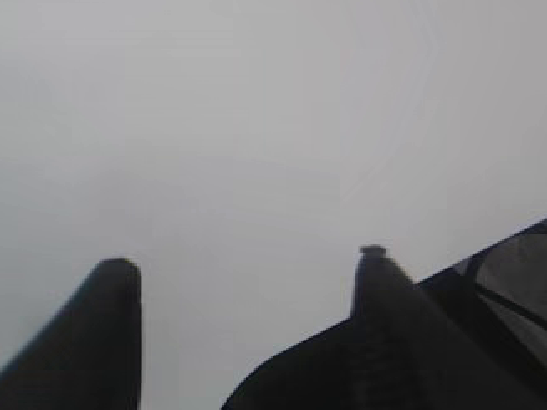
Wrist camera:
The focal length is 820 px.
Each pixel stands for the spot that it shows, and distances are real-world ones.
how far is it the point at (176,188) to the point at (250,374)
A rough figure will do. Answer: Roughly 8 cm.
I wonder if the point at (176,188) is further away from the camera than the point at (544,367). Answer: No.
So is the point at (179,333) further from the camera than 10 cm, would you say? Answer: Yes.
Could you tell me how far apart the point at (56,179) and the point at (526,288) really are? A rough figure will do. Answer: Roughly 107 cm.
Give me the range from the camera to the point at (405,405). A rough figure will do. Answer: Roughly 9 cm.
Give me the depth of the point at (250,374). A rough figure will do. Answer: Roughly 33 cm.
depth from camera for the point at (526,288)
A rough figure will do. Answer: Roughly 126 cm.
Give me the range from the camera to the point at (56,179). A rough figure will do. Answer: Roughly 29 cm.
